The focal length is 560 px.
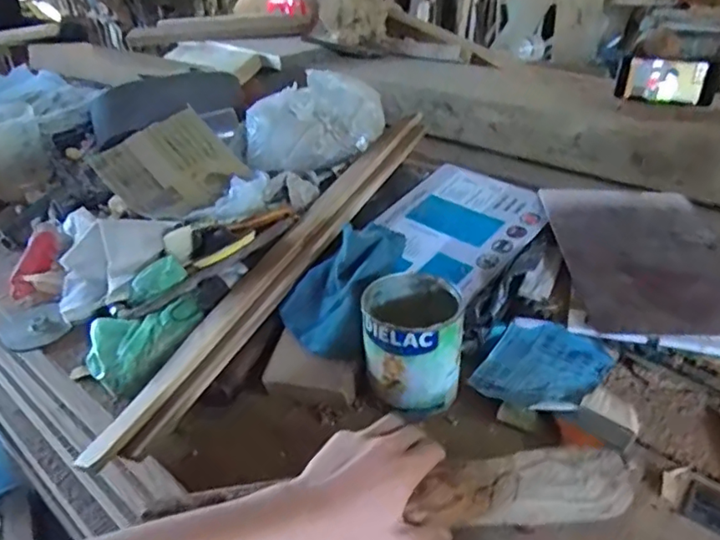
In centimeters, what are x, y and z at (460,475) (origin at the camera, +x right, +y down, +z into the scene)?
(7.9, 16.0, 44.1)

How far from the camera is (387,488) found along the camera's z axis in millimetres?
400

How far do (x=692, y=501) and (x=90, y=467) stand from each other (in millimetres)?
521

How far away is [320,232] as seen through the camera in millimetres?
763

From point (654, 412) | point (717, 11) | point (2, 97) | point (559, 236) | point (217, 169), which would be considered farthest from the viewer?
point (717, 11)

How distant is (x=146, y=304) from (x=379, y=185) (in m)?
0.38

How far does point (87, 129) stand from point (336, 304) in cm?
82.2

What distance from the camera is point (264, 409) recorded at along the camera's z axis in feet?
1.90

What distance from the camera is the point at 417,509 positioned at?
1.408 ft

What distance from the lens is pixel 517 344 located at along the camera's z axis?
2.076ft

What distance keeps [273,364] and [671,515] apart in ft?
1.25

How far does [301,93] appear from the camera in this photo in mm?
1006

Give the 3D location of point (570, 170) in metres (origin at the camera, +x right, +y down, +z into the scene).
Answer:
(0.414, -0.194, 1.108)

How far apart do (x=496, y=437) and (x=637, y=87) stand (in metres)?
0.79

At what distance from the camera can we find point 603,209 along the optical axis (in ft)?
2.43

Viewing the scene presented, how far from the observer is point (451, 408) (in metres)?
0.58

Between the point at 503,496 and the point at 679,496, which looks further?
the point at 679,496

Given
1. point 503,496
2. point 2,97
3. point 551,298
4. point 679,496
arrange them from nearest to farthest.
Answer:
point 503,496 → point 679,496 → point 551,298 → point 2,97

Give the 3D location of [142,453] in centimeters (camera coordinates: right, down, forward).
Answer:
(-19.8, 16.7, 51.4)

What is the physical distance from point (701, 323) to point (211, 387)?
0.50 metres

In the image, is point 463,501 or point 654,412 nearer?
point 463,501

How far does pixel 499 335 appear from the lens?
649 mm
